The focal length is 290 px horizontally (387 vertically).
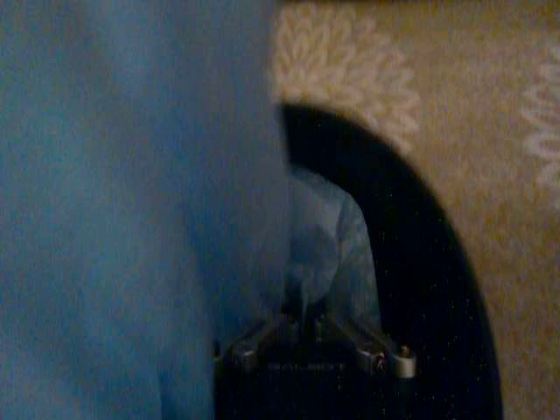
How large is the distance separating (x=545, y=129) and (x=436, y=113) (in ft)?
0.50

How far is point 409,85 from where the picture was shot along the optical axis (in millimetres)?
495

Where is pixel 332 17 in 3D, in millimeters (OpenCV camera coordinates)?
(101, -311, 591)

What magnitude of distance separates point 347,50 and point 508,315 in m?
0.42

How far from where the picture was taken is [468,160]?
1.399 ft

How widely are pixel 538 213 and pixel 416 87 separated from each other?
22.8 cm

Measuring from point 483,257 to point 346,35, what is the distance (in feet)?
1.28

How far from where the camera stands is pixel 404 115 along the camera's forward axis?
47.4 cm

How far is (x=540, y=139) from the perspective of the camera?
1.391ft

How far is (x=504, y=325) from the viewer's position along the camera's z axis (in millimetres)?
336

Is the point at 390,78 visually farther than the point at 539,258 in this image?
Yes

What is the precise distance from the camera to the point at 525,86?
18.19 inches

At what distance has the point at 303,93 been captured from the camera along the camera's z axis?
532 mm

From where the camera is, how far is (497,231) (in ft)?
1.25

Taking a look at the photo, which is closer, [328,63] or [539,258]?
[539,258]

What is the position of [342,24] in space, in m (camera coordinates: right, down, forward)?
(0.121, -0.294, 0.578)

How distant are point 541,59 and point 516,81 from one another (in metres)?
0.06

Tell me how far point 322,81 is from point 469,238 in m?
0.32

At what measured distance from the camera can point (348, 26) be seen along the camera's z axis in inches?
22.56

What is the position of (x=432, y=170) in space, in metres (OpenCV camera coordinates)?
(0.226, -0.053, 0.430)

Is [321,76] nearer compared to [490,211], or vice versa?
[490,211]
